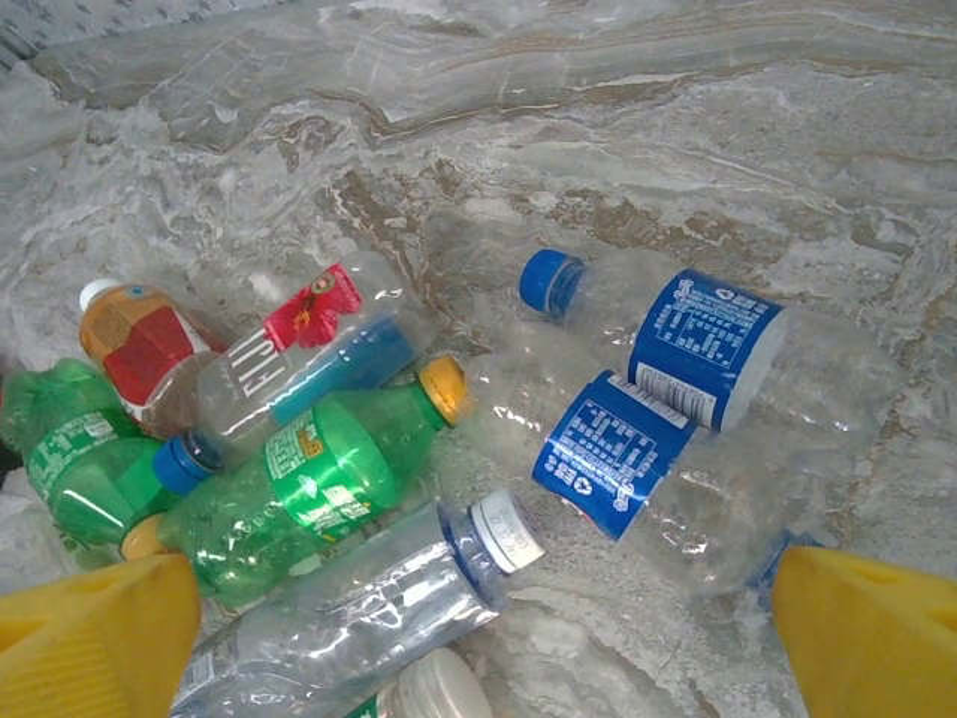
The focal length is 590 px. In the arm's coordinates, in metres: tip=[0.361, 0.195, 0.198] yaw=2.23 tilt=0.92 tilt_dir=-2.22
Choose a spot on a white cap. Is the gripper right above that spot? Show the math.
White cap: pixel (509, 533)
Spot straight below the gripper: (626, 609)
Gap right in the image ≈ -0.038 m
Gap up in the image ≈ 0.028 m
Image right, in the arm's axes = (cos(yaw), sin(yaw)) = (cos(2.23), sin(2.23)) = (-0.612, 0.790)
Image up, in the arm's axes = (-sin(yaw), cos(yaw)) = (-0.790, -0.612)
Move = gap right × image right + gap up × image up = -0.038 × (-0.612, 0.790) + 0.028 × (-0.790, -0.612) = (0.001, -0.047) m
Target = tip + move = (0.361, 0.195) + (0.001, -0.047) = (0.362, 0.148) m
Distance to move = √(0.001² + (-0.047)²) = 0.047 m
Lined up (within 0.02 m)? 0.047 ≥ 0.02, so no
